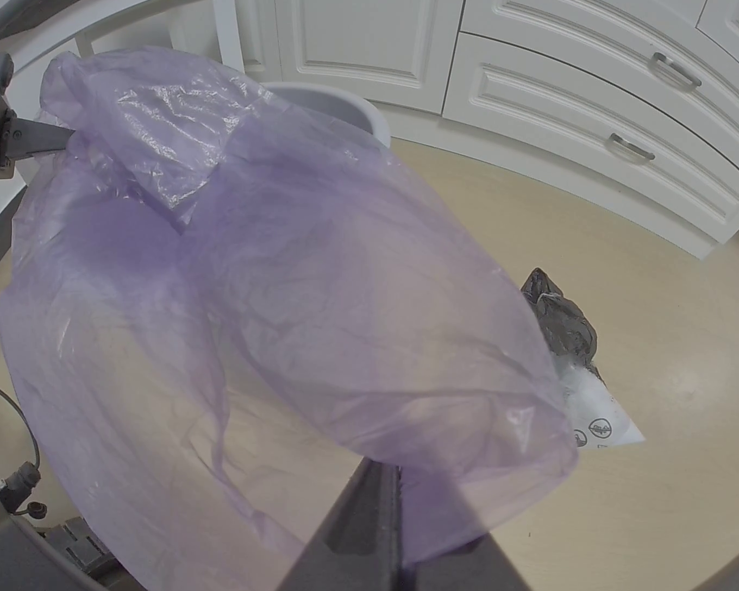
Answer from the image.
Q1. What's the depth of the surface at (413,86) in this frame (mm)? Tell me briefly.
A1. Looks like 502 mm.

Q2. Distance from camera: which is greater, the surface at (576,179) or the surface at (588,270)? Tell me briefly.
A2. Probably the surface at (576,179).

Q3. Give me the depth of the surface at (559,320). (Unit: mm) Tell me briefly.
A3. About 233 mm from the camera.

